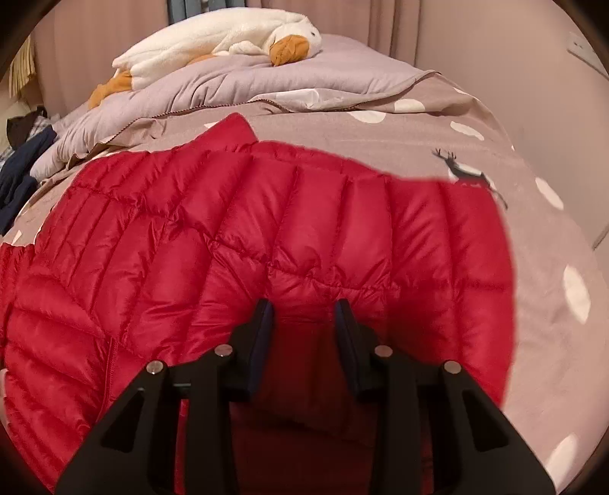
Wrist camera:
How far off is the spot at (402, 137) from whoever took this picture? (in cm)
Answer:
23.1 centimeters
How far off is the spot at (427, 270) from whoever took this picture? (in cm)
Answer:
10.8 centimeters
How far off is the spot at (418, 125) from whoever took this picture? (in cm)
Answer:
25.6 centimeters
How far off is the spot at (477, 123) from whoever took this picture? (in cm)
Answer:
29.8 centimeters
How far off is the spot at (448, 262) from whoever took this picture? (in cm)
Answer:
10.5 centimeters
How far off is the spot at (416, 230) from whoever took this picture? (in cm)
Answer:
11.9 centimeters
